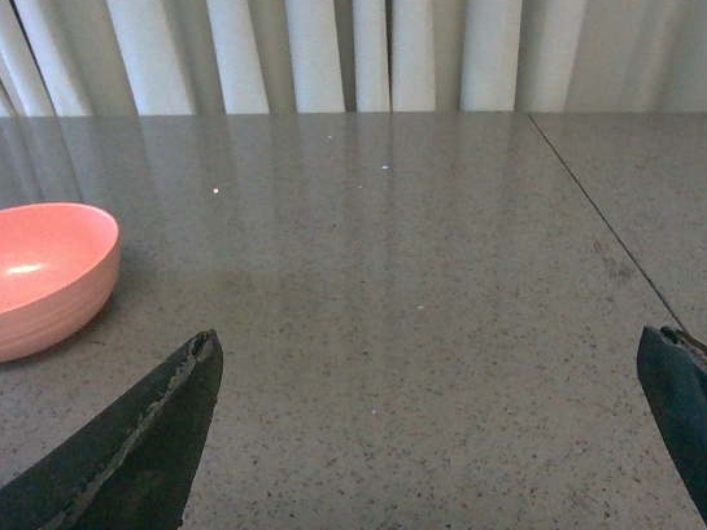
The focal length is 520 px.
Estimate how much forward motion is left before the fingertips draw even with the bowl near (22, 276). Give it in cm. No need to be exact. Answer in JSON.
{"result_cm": 23}
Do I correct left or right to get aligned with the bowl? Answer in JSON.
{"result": "left"}
